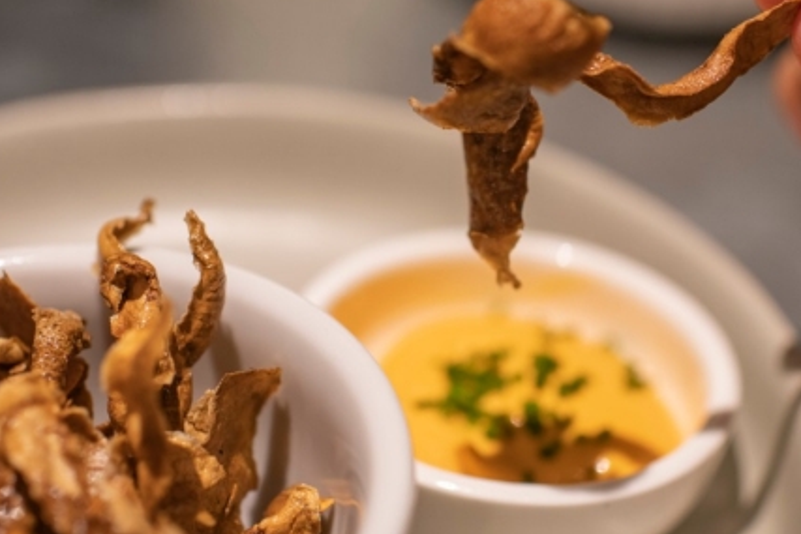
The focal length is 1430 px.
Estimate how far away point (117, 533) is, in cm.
17.4
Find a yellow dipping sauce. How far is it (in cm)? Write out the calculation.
Pixel: (526, 373)
Opposite edges: (331, 310), (698, 418)
Span in pixels = √((698 - 331)² + (418 - 310)²) = 383 px
True span ≈ 7.3 cm
Depth = focal length × true span / span in pixels = 1430 × 7.3 / 383 = 27.3 cm
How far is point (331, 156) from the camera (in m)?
0.316
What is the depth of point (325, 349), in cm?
20.5
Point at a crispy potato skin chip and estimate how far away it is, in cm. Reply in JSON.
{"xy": [554, 60], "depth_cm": 18.5}
